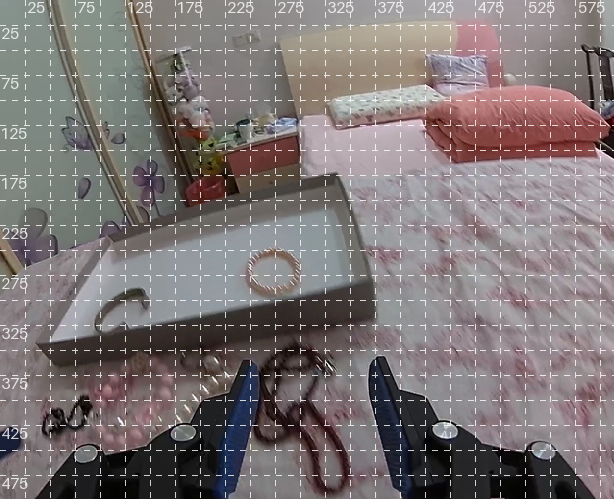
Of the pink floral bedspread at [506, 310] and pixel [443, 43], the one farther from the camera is pixel [443, 43].
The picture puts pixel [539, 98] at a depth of 0.97 m.
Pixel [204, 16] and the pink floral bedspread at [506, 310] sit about 2.39 m from each other.
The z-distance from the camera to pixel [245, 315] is 0.23 m.
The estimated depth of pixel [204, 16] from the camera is 1.77 m.
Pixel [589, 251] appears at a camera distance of 0.23 m.
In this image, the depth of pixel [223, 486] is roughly 0.06 m.
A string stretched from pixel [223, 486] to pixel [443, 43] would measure 2.43 m.
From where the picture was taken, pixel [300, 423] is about 0.18 m away.
